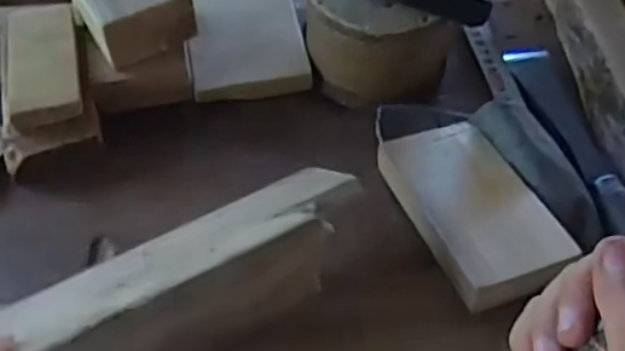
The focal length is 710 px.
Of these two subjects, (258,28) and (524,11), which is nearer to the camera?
(258,28)

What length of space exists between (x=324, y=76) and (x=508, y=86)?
0.14 m

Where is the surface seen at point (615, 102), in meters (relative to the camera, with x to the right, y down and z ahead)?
(0.210, -0.051, 0.481)

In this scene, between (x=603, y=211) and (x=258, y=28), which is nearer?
(x=603, y=211)

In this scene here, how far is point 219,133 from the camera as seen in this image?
486 mm

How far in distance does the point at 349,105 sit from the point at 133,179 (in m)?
0.16

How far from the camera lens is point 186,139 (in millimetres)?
479

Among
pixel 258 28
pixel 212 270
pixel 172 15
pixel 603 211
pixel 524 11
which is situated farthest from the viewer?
pixel 524 11

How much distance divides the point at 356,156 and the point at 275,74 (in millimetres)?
84

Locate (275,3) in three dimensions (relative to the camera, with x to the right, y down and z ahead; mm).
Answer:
(-29, -133, 544)

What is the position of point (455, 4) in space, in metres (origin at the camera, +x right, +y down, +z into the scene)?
(0.094, -0.112, 0.457)

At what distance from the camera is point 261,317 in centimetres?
31.6

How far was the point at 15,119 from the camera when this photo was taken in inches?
17.41

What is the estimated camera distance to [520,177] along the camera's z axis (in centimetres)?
42.5

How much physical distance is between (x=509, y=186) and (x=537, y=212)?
2.6 centimetres

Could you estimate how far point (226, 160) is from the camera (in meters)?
0.47

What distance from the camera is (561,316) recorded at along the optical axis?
9.50 inches

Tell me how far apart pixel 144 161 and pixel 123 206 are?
3.5 cm

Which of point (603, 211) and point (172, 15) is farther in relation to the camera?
point (172, 15)

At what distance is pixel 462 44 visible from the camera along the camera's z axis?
1.778ft

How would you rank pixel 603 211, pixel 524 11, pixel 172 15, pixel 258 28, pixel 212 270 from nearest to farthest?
pixel 212 270
pixel 603 211
pixel 172 15
pixel 258 28
pixel 524 11

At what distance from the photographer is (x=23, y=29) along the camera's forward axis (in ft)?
1.56

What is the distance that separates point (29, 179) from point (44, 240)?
45 mm
